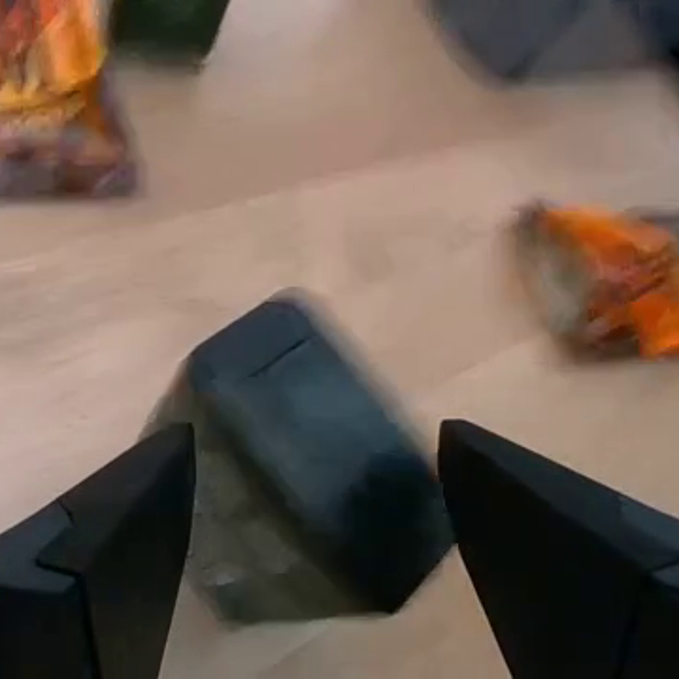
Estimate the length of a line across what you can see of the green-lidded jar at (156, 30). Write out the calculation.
Real span ≈ 4.0 cm
Endpoints: (110, 30), (217, 30)
Apparent span = 217 - 110 = 107 px
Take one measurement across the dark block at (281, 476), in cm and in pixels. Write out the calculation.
Real span ≈ 5.4 cm
Endpoints: (200, 345), (366, 611)
Apparent span = √((366 - 200)² + (611 - 345)²) = 314 px
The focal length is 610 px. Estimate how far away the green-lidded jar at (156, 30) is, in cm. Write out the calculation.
Depth = focal length · real span / apparent span = 610 · 4.0 / 107 = 22.8 cm
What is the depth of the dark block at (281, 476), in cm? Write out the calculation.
Depth = focal length · real span / apparent span = 610 · 5.4 / 314 = 10.5 cm
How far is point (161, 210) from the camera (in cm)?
22.0
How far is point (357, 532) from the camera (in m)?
0.105
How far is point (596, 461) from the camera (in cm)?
24.3
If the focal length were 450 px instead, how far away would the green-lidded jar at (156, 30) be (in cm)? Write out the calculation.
Depth = focal length · real span / apparent span = 450 · 4.0 / 107 = 16.8 cm
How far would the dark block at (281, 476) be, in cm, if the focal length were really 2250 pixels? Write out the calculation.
Depth = focal length · real span / apparent span = 2250 · 5.4 / 314 = 38.7 cm
